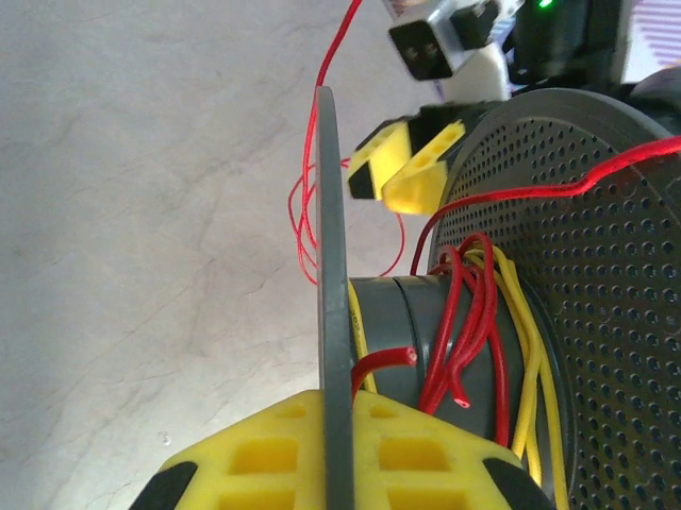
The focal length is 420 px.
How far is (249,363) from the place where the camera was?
390mm

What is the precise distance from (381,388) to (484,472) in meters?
0.051

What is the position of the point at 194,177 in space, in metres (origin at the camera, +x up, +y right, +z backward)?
(0.078, -0.140, -0.415)

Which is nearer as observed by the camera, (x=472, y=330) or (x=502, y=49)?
(x=472, y=330)

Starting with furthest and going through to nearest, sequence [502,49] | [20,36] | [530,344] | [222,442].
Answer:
[20,36]
[502,49]
[530,344]
[222,442]

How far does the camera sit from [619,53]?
10.69 inches

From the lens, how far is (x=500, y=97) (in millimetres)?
263

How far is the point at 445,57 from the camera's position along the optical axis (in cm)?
25.2

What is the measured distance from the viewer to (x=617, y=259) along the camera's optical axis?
0.299 ft

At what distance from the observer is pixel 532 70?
29.5 centimetres

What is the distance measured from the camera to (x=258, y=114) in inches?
18.96

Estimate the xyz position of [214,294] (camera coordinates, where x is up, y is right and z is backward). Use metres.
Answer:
(-0.036, -0.113, -0.392)

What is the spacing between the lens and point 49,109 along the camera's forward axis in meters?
0.360

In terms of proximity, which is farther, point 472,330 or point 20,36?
point 20,36

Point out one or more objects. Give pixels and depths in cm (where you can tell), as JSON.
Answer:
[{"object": "solid flange", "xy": [328, 213], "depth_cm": 6.5}, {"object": "cables", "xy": [521, 194]}, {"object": "perforated flange", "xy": [596, 319], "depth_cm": 9.8}]

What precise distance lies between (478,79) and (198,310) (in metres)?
0.294

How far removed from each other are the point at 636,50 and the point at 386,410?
0.682 meters

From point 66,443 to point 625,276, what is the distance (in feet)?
1.175
